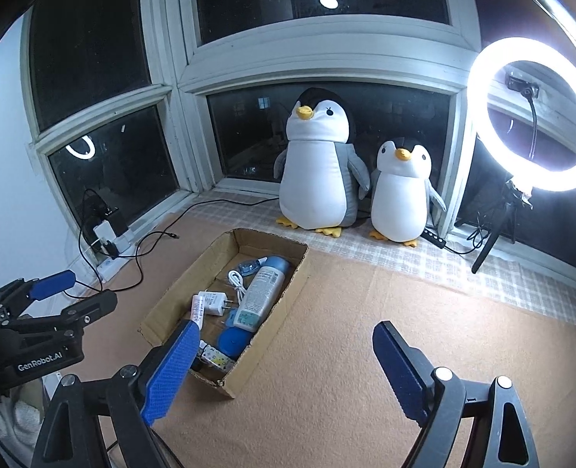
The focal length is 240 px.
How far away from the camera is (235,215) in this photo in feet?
2.017

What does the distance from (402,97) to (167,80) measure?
615 millimetres

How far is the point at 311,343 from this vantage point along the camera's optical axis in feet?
1.034

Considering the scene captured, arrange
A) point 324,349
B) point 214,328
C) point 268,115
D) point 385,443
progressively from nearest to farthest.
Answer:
1. point 385,443
2. point 324,349
3. point 214,328
4. point 268,115

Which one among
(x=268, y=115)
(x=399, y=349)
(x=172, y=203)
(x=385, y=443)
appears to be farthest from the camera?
(x=172, y=203)

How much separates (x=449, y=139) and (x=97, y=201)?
82.6 cm

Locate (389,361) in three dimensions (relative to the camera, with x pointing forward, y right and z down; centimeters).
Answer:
(8.4, 4.4, 5.3)

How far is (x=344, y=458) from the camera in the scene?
0.178m

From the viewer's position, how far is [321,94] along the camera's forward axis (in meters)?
0.408

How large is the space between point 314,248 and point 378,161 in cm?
21.8

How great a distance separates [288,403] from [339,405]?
0.214ft

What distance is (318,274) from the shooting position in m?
0.422

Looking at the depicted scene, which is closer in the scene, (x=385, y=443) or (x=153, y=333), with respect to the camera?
(x=385, y=443)

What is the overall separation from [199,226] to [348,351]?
0.465 meters

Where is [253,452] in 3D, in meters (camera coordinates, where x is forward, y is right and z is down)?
(0.192, -0.041, 0.256)

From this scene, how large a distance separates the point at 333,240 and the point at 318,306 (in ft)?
0.570

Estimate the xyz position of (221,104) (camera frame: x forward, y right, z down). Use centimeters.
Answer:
(61.2, -19.3, -38.4)

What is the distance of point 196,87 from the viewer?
534 mm

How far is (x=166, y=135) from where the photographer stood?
63.1 centimetres

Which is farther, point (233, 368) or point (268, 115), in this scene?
point (268, 115)

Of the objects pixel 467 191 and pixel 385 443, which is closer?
pixel 385 443

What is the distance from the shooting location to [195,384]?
269 millimetres

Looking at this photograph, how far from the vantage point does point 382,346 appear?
0.093m
